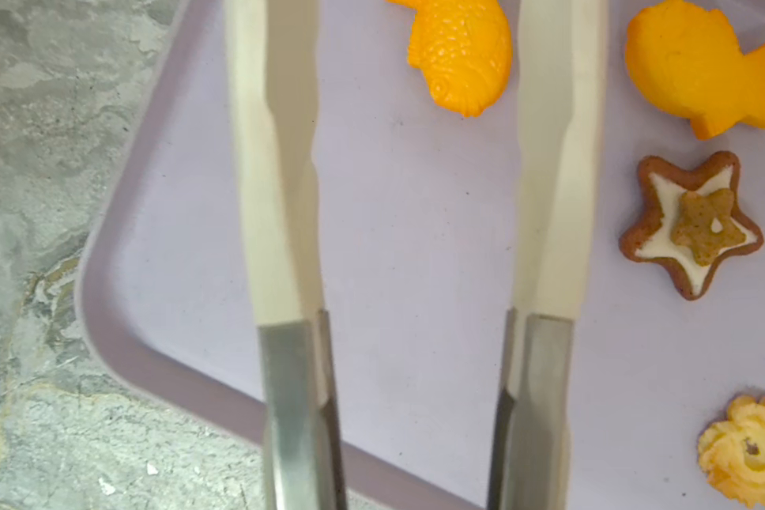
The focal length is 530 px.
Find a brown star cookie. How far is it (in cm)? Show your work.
Position in the image: (694, 227)
Endpoints: (665, 160), (706, 289)
Size in pixels = sqrt((706 - 665)^2 + (289 - 160)^2) = 135 px
Real size: about 4.7 cm
Distance = focal length * real size / size in pixels = 530 * 4.7 / 135 = 18.5 cm
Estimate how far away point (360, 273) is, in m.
0.205
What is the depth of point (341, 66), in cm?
19.9
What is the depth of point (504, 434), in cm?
7.3
